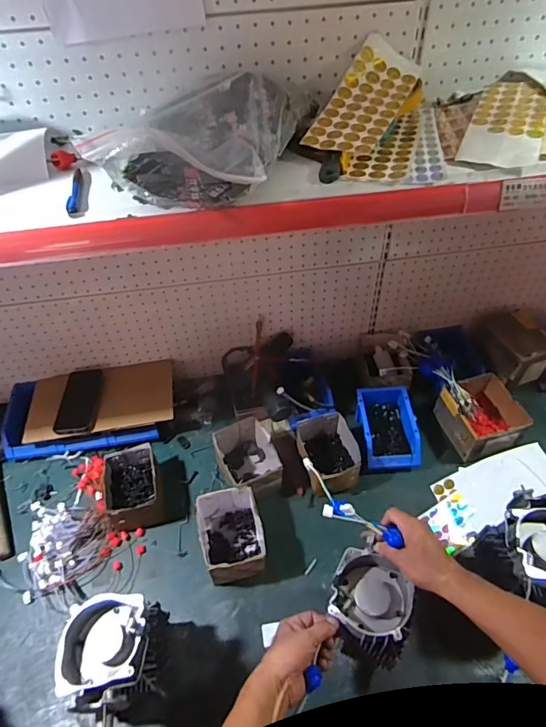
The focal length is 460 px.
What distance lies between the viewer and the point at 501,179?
57.5cm

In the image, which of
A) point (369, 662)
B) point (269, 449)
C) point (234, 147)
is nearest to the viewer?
point (234, 147)

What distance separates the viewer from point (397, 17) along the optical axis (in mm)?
679

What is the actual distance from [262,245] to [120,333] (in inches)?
15.35

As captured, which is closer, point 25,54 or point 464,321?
point 25,54

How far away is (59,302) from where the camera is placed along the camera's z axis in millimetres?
968

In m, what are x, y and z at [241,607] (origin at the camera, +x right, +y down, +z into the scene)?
(-0.057, 0.444, 0.834)

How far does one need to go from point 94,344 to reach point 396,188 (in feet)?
2.55

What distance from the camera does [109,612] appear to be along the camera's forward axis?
2.249ft

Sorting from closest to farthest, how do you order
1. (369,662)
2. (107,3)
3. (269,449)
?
1. (107,3)
2. (369,662)
3. (269,449)

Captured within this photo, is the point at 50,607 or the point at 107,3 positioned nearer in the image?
the point at 107,3

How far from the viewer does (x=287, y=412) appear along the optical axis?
3.364 ft

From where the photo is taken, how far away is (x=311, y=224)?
57.5 cm

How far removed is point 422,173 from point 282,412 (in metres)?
0.59

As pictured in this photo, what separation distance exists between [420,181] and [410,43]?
295mm

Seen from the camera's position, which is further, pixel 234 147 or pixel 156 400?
pixel 156 400

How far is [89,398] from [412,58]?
91.9 cm

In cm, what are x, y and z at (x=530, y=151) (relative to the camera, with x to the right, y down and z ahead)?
(33.3, -27.5, 59.4)

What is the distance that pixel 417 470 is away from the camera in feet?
3.30

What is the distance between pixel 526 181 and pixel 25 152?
66.3cm

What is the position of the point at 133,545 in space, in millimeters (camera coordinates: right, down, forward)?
(-281, 367, 922)

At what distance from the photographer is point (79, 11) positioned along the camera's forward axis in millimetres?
620

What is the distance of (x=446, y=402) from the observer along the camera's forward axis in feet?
3.38
